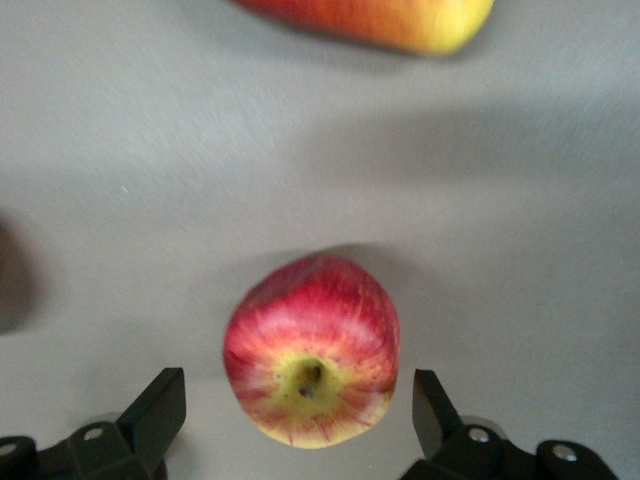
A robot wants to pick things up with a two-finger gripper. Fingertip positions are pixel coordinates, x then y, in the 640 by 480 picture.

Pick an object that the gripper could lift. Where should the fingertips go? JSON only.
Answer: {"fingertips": [[211, 313], [418, 358]]}

